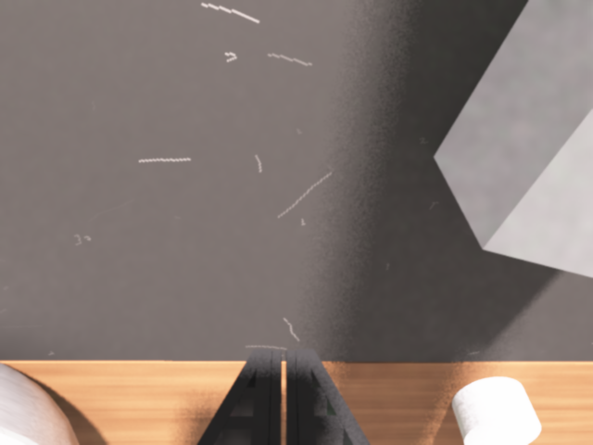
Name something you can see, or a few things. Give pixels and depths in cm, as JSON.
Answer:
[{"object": "cap", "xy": [495, 413], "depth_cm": 17.8}]

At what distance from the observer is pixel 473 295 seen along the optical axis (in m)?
0.159

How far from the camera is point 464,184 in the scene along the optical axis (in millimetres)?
108

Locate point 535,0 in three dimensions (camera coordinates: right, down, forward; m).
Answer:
(0.049, -0.045, 0.100)

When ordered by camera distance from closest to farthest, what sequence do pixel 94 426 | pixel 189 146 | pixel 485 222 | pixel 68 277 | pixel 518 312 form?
pixel 485 222
pixel 189 146
pixel 68 277
pixel 518 312
pixel 94 426

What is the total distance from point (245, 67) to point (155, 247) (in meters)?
0.059

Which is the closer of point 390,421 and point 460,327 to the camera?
point 460,327

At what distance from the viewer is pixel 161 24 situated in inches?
3.96

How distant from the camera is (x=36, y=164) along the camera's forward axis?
0.119 metres

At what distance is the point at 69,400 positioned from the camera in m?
0.181

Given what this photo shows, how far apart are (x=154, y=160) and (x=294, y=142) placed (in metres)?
0.035

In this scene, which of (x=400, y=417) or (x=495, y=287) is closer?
(x=495, y=287)

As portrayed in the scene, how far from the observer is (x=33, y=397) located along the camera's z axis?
147mm

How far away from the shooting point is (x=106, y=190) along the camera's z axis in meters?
0.125

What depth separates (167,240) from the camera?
0.137 metres

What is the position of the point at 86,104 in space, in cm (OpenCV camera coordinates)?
(-4.7, -2.7, 11.0)

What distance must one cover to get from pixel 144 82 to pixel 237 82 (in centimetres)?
2.1

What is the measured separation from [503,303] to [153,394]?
0.424 feet
